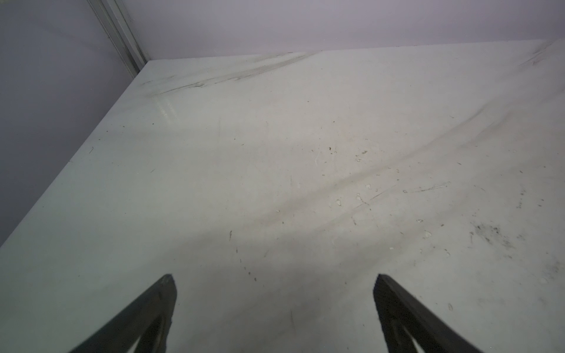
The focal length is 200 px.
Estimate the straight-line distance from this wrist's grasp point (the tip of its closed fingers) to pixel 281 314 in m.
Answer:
0.05

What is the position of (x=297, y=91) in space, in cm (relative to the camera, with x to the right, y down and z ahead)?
(2.9, -11.0, 28.2)

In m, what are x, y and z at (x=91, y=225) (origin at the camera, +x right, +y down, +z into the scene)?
(-0.169, 0.044, 0.181)

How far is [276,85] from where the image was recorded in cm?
29.3

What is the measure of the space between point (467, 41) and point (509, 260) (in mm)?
392

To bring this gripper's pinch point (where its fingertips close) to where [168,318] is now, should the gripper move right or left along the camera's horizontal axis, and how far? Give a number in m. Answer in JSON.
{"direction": "left", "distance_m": 0.047}

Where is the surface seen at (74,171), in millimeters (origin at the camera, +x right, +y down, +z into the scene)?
(-226, -3, 222)

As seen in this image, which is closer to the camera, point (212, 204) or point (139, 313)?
point (139, 313)

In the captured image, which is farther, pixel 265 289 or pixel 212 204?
pixel 212 204

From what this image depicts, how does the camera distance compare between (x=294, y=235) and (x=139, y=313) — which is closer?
(x=139, y=313)

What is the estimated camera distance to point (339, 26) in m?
0.35

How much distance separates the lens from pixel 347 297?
136 mm

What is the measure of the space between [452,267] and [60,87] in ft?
1.48

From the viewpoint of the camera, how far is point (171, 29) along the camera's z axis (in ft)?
1.18

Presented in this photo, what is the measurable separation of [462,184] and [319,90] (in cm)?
19.0

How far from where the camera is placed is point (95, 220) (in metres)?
0.18

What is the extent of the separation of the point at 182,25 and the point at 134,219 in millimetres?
338

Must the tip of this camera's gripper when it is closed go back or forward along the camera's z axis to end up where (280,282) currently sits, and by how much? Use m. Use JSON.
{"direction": "forward", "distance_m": 0.050}

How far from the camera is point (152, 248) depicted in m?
0.17

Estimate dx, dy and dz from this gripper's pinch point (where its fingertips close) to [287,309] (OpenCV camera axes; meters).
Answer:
(0.008, 0.035, 0.040)

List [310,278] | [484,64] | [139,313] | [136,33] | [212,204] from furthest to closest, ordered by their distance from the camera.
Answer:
[136,33] → [484,64] → [212,204] → [310,278] → [139,313]

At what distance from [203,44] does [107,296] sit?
39.0 cm

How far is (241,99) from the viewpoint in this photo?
0.28m

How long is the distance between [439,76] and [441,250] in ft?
0.82

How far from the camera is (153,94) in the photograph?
11.89 inches

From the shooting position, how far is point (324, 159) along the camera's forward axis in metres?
0.21

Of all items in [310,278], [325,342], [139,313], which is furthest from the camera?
[310,278]
